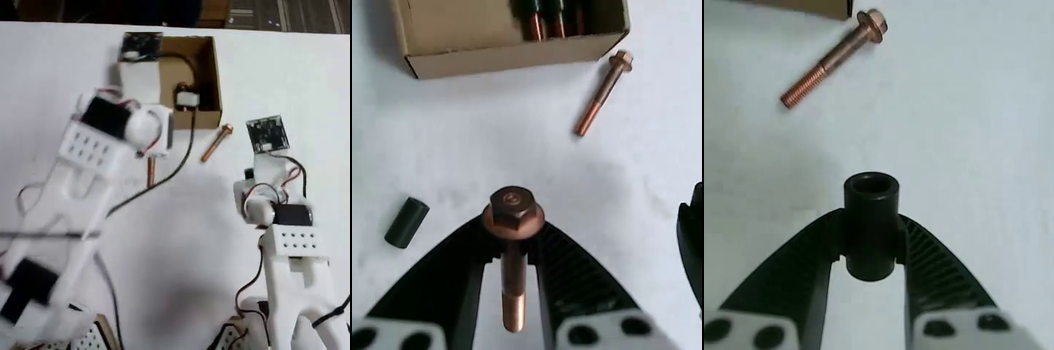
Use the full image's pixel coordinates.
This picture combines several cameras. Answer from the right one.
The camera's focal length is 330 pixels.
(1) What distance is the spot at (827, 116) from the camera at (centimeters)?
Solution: 19.4 centimeters
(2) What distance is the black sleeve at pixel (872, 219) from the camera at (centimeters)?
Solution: 11.6 centimeters
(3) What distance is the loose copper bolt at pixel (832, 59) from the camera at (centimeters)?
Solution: 18.9 centimeters
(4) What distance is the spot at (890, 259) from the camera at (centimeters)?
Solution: 12.7 centimeters
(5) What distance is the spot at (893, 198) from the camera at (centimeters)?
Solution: 11.6 centimeters
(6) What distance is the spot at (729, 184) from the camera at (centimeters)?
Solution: 18.3 centimeters
